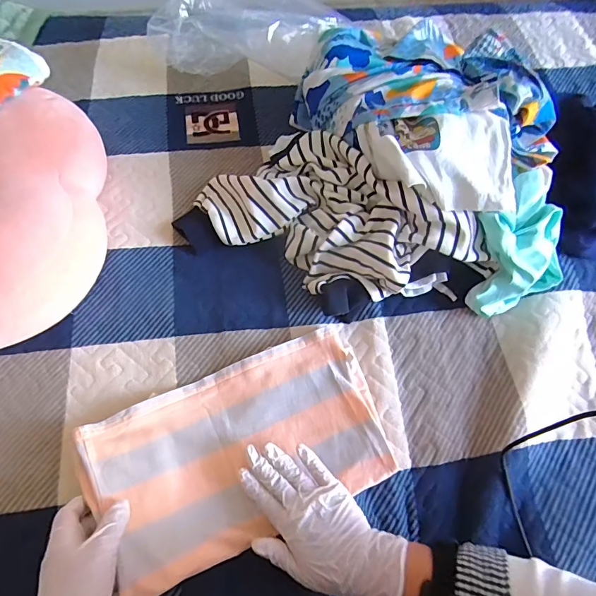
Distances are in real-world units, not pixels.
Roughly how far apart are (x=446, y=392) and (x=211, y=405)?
301 millimetres

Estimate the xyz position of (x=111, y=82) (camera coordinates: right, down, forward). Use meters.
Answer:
(-0.344, -0.398, 0.744)

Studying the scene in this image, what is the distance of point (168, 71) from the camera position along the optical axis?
745mm

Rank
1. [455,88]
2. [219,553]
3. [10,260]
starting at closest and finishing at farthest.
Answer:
[219,553], [10,260], [455,88]

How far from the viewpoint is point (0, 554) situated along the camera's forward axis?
431 mm

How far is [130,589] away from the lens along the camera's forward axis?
14.08 inches

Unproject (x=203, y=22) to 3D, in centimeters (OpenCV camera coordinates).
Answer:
(-14.4, -42.0, 61.3)

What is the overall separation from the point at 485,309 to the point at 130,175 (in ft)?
1.894

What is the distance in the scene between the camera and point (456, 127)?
0.498 meters

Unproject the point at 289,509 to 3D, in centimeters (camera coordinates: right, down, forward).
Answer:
(-0.8, 21.9, 41.5)

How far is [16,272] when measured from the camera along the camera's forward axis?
0.468m

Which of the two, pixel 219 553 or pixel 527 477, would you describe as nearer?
pixel 219 553

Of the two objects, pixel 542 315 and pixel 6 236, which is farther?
pixel 542 315

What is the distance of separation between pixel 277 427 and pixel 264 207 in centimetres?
29.7

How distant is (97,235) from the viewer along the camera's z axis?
21.63 inches

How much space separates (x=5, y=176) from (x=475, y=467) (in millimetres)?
697

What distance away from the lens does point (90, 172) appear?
0.589 meters

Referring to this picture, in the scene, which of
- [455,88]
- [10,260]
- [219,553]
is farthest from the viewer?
[455,88]

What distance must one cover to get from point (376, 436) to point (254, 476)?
0.147 m

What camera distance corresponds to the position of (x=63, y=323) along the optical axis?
1.749 ft

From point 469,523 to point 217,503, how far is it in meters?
0.289

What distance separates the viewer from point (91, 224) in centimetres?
54.2

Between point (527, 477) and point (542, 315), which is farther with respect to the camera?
point (542, 315)
